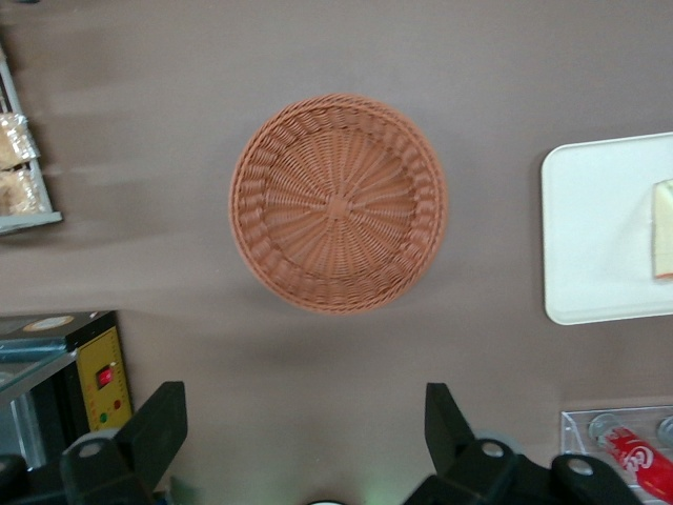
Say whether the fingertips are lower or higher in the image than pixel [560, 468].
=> The fingertips are higher in the image.
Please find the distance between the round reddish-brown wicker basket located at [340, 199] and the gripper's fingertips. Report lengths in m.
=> 0.448 m in a straight line.
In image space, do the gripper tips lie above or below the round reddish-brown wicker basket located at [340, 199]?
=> In the shot, the gripper tips are below the round reddish-brown wicker basket located at [340, 199].
